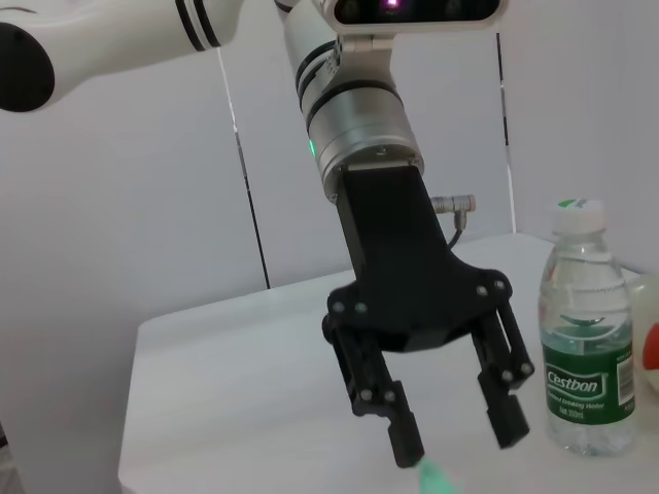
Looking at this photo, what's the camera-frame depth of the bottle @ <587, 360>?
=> 41.4 centimeters.
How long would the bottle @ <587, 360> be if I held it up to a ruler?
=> Around 17.8 centimeters long.
